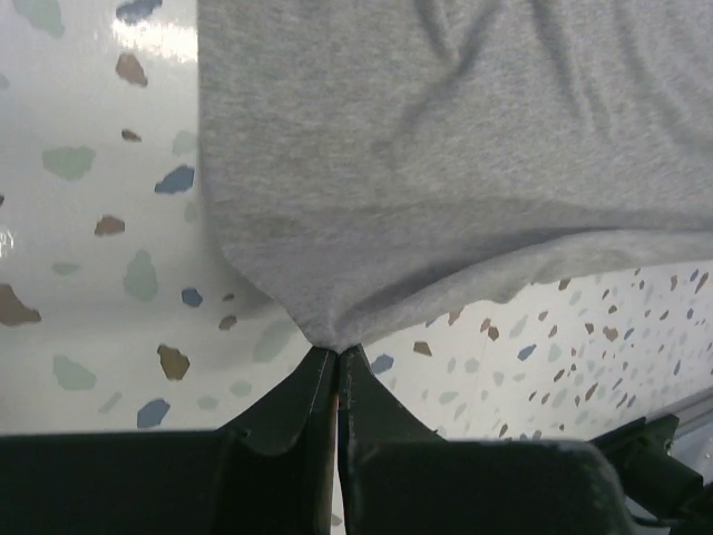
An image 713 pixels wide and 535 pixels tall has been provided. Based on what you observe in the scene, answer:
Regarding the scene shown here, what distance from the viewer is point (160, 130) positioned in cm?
16.1

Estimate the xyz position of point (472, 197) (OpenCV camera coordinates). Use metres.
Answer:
(0.061, -0.041, 0.243)

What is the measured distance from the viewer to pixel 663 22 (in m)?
0.282

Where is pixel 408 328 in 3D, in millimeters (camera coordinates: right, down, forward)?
(26, 34, 258)

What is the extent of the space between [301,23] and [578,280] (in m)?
0.273

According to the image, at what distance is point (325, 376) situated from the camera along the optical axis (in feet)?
0.341

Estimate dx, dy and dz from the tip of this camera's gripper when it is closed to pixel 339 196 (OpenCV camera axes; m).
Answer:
(-0.003, -0.059, 0.054)

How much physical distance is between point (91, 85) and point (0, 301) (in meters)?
0.083

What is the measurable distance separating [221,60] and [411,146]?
0.094 metres

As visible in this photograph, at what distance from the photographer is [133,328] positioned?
0.179 m

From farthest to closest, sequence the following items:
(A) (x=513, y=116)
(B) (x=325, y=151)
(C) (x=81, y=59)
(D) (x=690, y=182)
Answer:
(D) (x=690, y=182) → (A) (x=513, y=116) → (B) (x=325, y=151) → (C) (x=81, y=59)

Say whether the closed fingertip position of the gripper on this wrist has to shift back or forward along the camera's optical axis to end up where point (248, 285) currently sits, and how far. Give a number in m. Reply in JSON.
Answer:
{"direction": "forward", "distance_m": 0.050}

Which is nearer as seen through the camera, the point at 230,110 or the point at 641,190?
the point at 230,110

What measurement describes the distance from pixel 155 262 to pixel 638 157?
1.051 ft

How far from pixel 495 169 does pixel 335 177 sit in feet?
0.325

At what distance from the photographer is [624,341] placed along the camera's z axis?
411mm

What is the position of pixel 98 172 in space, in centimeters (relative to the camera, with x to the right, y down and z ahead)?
(-9.6, -3.6, 15.5)

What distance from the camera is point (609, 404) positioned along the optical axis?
0.440 metres

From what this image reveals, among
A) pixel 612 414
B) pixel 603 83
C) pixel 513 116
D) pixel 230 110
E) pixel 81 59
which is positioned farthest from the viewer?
pixel 612 414

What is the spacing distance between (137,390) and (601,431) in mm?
450

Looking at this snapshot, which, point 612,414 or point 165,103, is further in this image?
point 612,414

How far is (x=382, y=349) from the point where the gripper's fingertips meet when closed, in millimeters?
109

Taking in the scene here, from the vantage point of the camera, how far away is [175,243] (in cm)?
17.6

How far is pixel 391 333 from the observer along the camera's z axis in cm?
25.0

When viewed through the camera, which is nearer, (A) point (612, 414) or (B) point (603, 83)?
(B) point (603, 83)

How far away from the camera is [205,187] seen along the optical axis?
6.90 inches

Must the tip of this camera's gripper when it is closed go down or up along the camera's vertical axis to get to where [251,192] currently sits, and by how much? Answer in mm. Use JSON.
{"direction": "up", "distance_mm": 57}
